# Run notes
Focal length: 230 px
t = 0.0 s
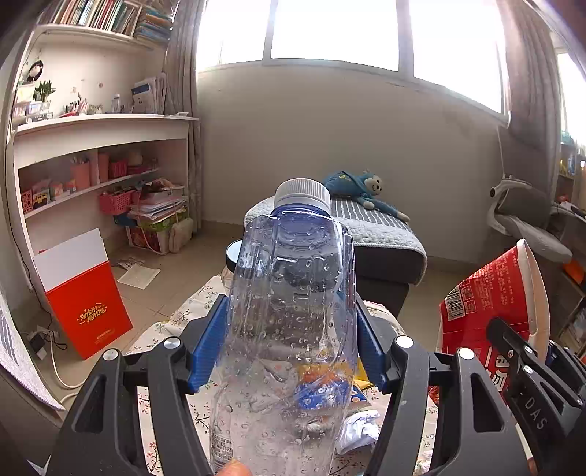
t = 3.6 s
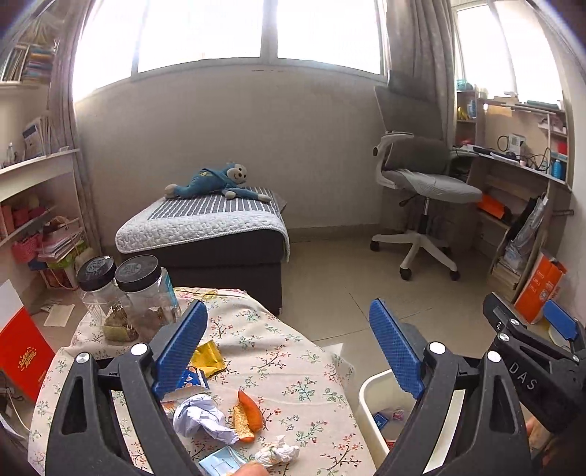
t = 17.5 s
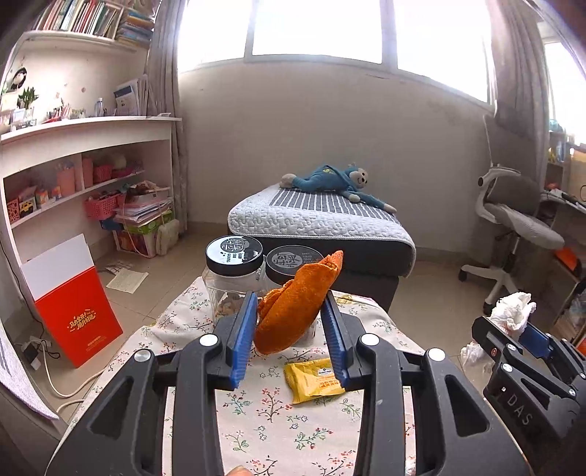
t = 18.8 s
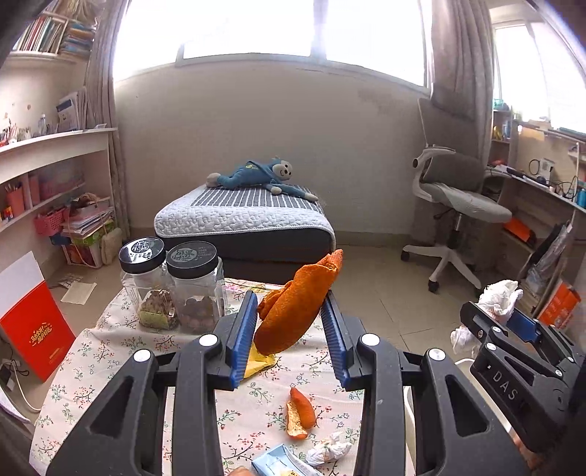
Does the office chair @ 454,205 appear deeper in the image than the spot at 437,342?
yes

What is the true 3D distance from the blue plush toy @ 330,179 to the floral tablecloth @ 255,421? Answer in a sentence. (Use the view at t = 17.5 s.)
The 3D distance between the blue plush toy @ 330,179 and the floral tablecloth @ 255,421 comes to 82.8 cm.

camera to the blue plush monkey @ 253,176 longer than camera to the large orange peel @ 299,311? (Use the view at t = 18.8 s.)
yes

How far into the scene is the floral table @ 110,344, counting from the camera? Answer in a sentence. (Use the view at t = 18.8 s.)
The range from the camera to the floral table @ 110,344 is 30.6 cm.

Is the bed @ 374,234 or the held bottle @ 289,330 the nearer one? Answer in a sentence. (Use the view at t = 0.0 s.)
Comparing the bed @ 374,234 with the held bottle @ 289,330, the nearer to the camera is the held bottle.

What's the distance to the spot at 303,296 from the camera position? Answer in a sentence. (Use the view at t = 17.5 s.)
The scene depth at the spot at 303,296 is 10.3 cm.

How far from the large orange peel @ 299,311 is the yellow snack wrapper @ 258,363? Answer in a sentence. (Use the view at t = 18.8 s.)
The yellow snack wrapper @ 258,363 and the large orange peel @ 299,311 sit about 29.3 cm from each other.

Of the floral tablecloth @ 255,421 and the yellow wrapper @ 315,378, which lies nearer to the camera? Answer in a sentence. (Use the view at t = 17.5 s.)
The nearer to the camera, of the floral tablecloth @ 255,421 and the yellow wrapper @ 315,378, is the floral tablecloth.

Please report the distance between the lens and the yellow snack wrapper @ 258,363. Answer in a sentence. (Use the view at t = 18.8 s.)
Looking through the camera, the yellow snack wrapper @ 258,363 is about 33.5 cm away.

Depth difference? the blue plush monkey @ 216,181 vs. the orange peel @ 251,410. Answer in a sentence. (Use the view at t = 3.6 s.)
The depth offset of the blue plush monkey @ 216,181 relative to the orange peel @ 251,410 is 61.9 cm.

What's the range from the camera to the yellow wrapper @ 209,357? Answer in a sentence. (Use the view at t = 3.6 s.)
From the lens, the yellow wrapper @ 209,357 is about 34.0 cm away.

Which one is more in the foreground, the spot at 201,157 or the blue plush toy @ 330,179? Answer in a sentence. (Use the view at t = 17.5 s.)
When the spot at 201,157 and the blue plush toy @ 330,179 are compared by distance to the camera, the closer is the blue plush toy @ 330,179.

